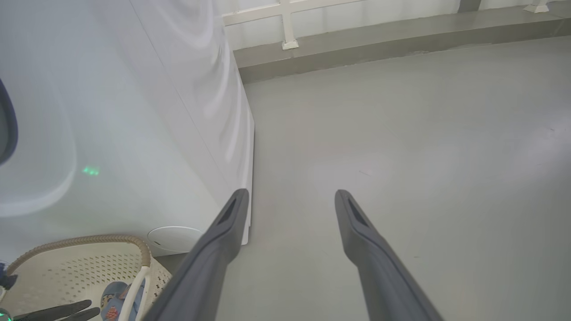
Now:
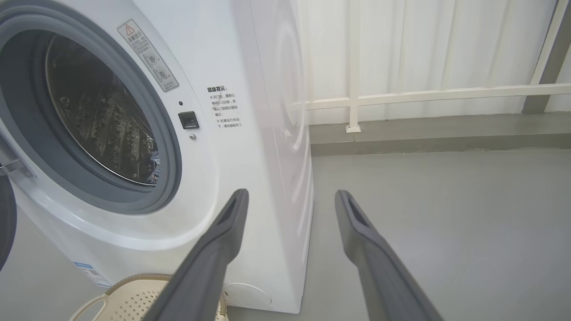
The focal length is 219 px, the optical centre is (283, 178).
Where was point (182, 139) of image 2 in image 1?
out of view
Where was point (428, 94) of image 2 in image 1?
out of view
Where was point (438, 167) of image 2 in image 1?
[380, 76]
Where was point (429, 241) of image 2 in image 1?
[375, 148]
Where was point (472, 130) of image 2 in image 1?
[411, 33]
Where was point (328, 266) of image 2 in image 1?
[275, 192]
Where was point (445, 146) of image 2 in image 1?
[386, 53]
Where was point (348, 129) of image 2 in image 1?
[284, 45]
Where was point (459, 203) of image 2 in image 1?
[402, 108]
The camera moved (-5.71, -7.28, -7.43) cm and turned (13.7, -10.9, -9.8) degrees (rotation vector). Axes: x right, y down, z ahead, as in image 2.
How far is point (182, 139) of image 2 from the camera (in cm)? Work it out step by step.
Match in image 1: out of view, so can't triangulate
Depth ≈ 30.6 cm
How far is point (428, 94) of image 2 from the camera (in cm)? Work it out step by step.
Match in image 1: out of view, so can't triangulate
Depth ≈ 104.4 cm
